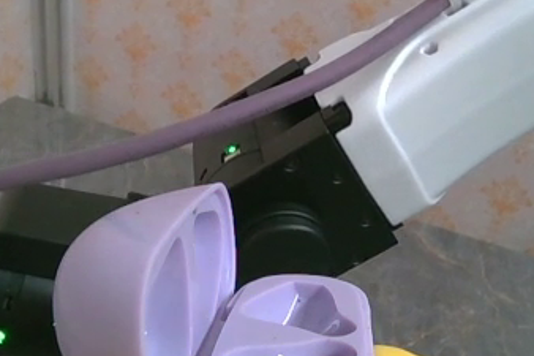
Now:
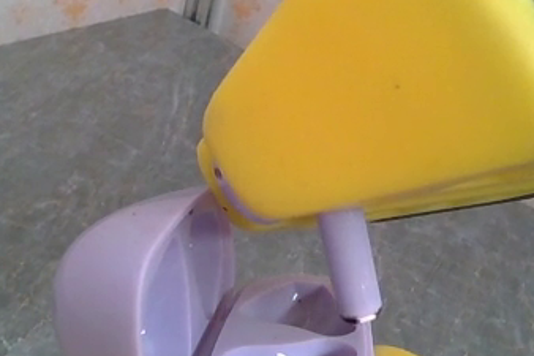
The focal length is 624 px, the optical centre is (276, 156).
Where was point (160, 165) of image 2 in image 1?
hidden
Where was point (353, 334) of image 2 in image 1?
on the gripper
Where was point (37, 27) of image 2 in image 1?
out of view
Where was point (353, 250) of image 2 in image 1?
moved
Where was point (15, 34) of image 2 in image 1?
out of view
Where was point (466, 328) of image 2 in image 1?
hidden
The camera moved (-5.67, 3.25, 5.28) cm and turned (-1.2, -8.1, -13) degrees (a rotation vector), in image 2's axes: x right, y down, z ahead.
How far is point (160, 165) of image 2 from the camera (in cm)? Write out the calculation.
Match in image 1: hidden, so can't triangulate
Depth by eye ≈ 53.7 cm
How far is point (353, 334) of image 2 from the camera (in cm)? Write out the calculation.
Match in image 1: it moves with the camera, so can't triangulate
Depth by eye ≈ 7.8 cm
